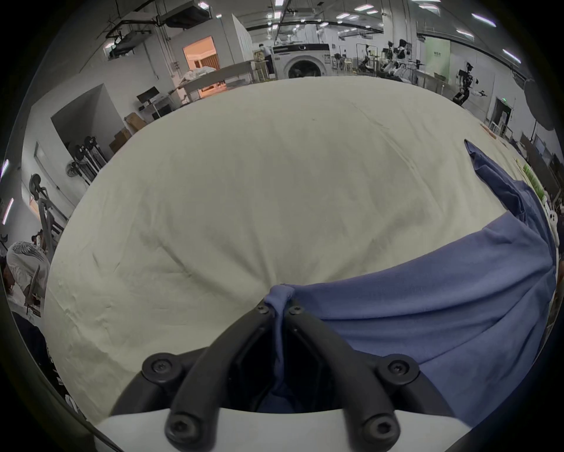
<question>In three-dimensional space, how far apart are the surface at (346, 85) and the surface at (171, 101) in centimeters? A rough figure will do. Format: JSON</question>
<answer>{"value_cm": 655}</answer>
<question>Give the depth of the surface at (346, 85) relative to the camera. Use centimeters. A rough figure will do. Format: JSON</question>
<answer>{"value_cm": 39}</answer>
<question>Please report the distance between the lens and the surface at (171, 101). Use centimeters. A rough figure will do. Format: JSON</question>
<answer>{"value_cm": 384}</answer>
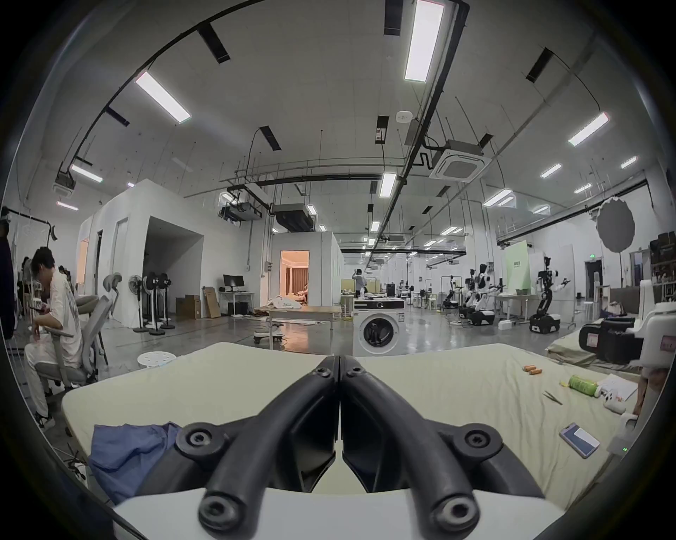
<question>In three-dimensional space, how far apart are the surface at (401, 158) and the surface at (208, 282) in centimeters? A rough figure will do. Format: JSON</question>
<answer>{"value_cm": 718}</answer>
<question>Give the depth of the surface at (401, 158) relative to the camera. Use centimeters. A rough figure will do. Format: JSON</question>
<answer>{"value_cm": 572}</answer>
<question>Please report the distance between the lens and the surface at (385, 335). Use centimeters. A rough figure will do. Format: JSON</question>
<answer>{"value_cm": 224}</answer>
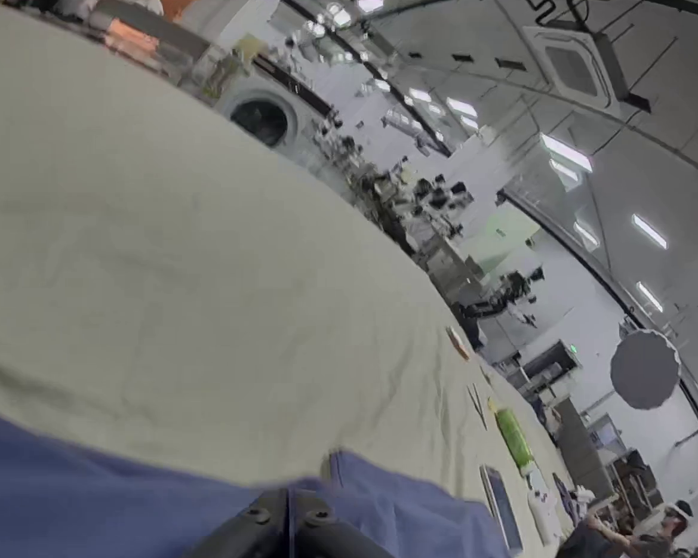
<question>In three-dimensional space, how far apart are the surface at (488, 259) and the surface at (139, 169) in centimeters? A rough figure will do. Format: JSON</question>
<answer>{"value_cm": 579}</answer>
<question>Give the depth of the surface at (174, 449) relative to the camera. Use centimeters. A rough figure will do. Format: JSON</question>
<answer>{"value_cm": 15}</answer>
<question>Please report the distance between the lens and the surface at (73, 266). Use centimeters. A rough figure will do. Format: JSON</question>
<answer>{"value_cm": 18}</answer>
